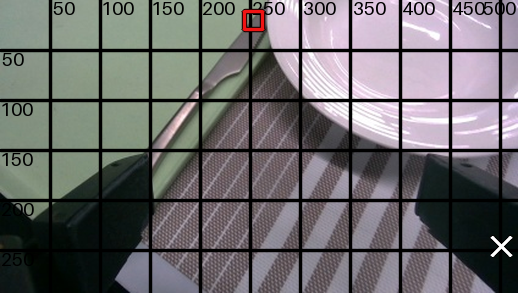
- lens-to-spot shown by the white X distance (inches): 2.5
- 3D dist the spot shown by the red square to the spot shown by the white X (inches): 9.1
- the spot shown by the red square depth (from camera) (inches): 9.4
